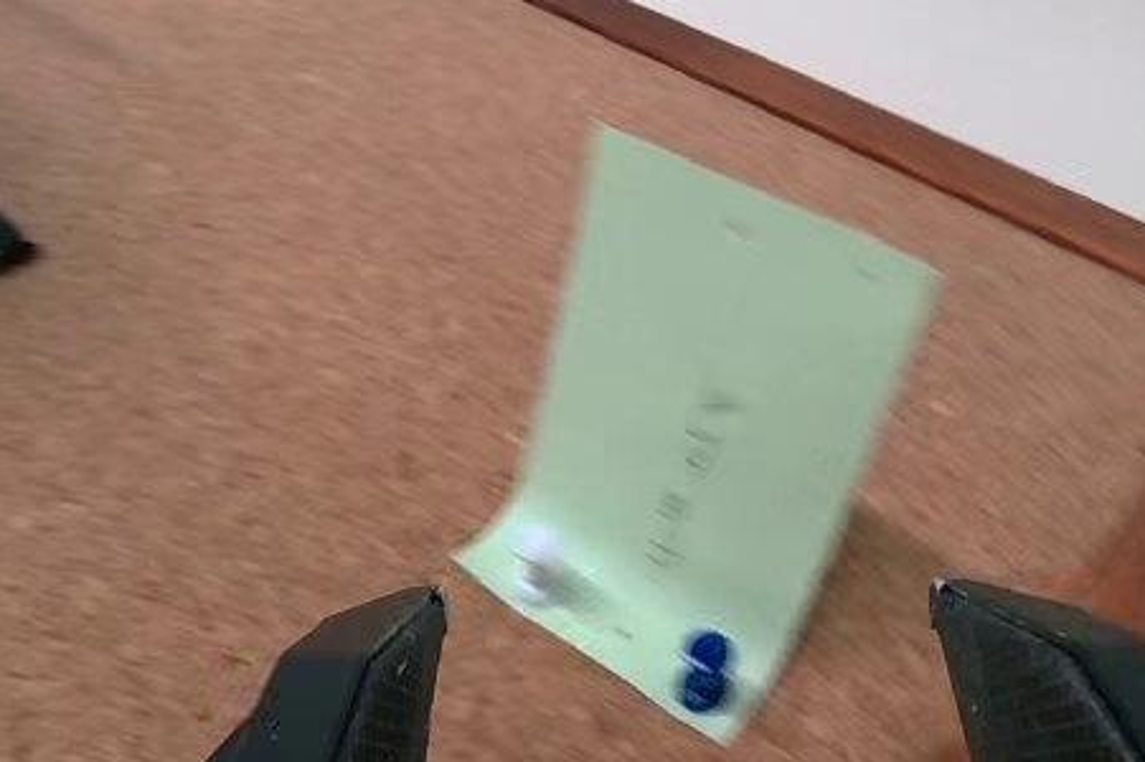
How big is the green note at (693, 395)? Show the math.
Physical size ≈ 6.9 cm
Edge pixels: (589, 654), (772, 200)
Size in pixels = √((772 - 589)² + (654 - 200)²) = 489 px
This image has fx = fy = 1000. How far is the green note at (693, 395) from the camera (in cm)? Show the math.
Depth = focal length × physical size / size in pixels = 1000 × 6.9 / 489 = 14.1 cm
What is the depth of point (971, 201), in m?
0.225
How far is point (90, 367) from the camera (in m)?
0.186
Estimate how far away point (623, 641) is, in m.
0.150
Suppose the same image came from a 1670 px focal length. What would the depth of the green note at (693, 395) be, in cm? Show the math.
Depth = focal length × physical size / size in pixels = 1670 × 6.9 / 489 = 23.6 cm
